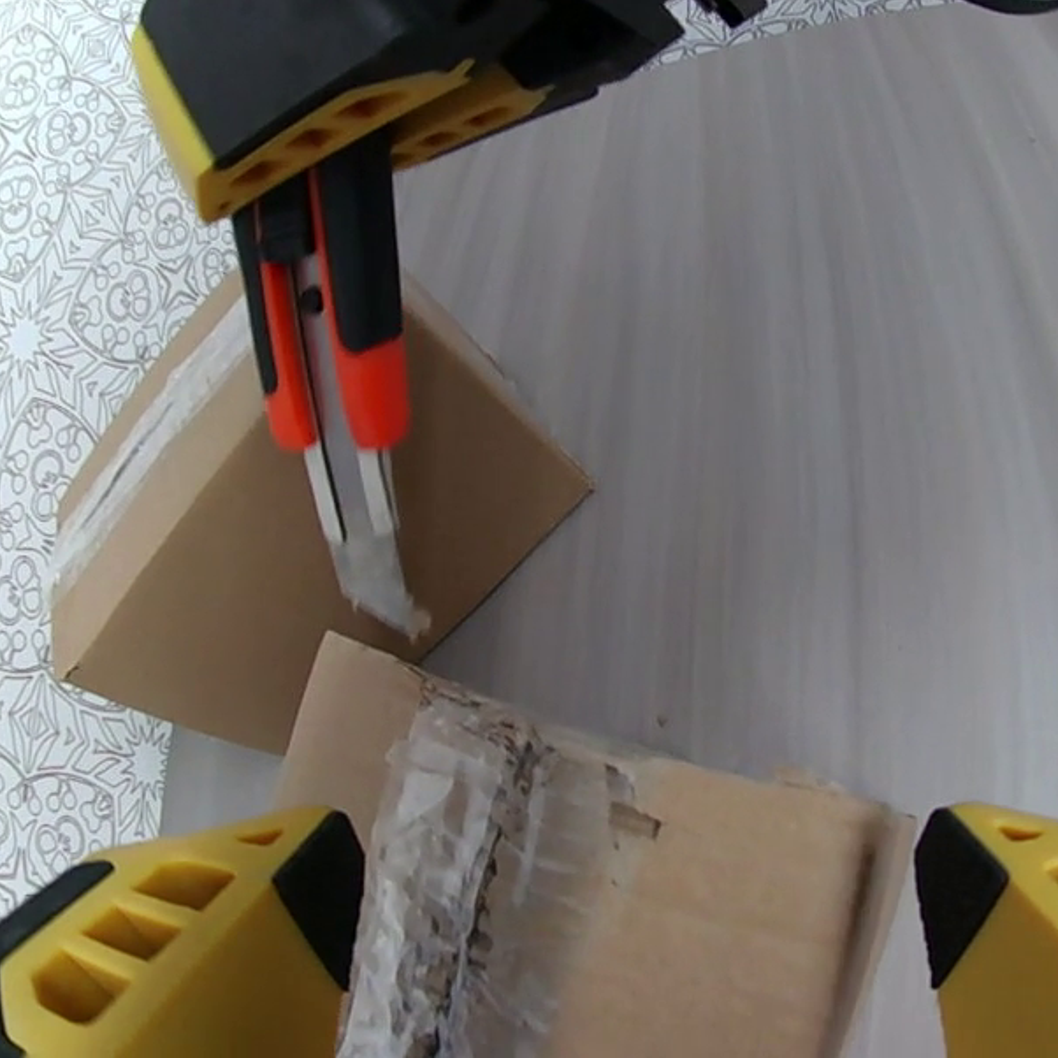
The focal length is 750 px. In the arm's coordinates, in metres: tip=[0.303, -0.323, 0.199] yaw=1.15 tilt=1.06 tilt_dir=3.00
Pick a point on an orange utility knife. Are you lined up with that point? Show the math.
Orange utility knife: pixel (340, 359)
Spot straight below the gripper: (857, 860)
Error right in the image ≈ -0.043 m
Error up in the image ≈ 0.077 m
Image right, in the arm's axes = (cos(yaw), sin(yaw)) = (cos(1.15), sin(1.15)) = (0.408, 0.913)
Image up, in the arm's axes = (-sin(yaw), cos(yaw)) = (-0.913, 0.408)
Move = error right × image right + error up × image up = -0.043 × (0.408, 0.913) + 0.077 × (-0.913, 0.408) = (-0.088, -0.008) m
Target = tip + move = (0.303, -0.323) + (-0.088, -0.008) = (0.215, -0.331) m
Distance to move = √((-0.088)² + (-0.008)²) = 0.088 m
Lined up (within 0.02 m)? 0.088 ≥ 0.02, so no
